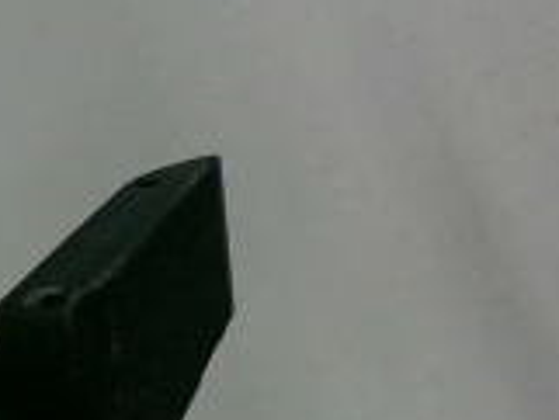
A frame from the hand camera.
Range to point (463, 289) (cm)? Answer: 22.0 cm
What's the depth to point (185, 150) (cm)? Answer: 24.4 cm
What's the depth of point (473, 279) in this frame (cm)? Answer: 22.0 cm
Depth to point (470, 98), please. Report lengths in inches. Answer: 8.8 in
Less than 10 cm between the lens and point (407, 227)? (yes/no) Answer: no
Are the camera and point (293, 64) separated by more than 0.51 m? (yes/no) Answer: no
